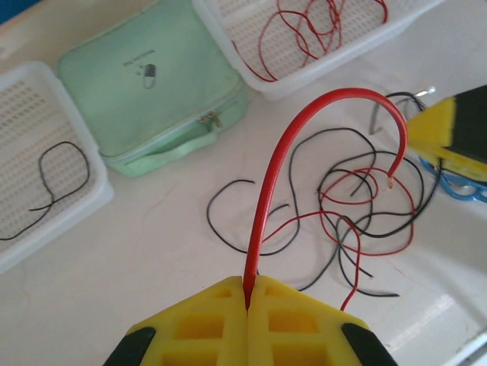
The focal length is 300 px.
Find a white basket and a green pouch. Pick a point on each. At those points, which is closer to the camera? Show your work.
White basket: pixel (237, 20), depth ~ 55.7 cm
Green pouch: pixel (153, 85), depth ~ 44.7 cm
Comparison: 44.7 < 55.7
Answer: green pouch
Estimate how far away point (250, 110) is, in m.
0.514
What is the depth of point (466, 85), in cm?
48.7
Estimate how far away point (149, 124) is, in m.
0.426
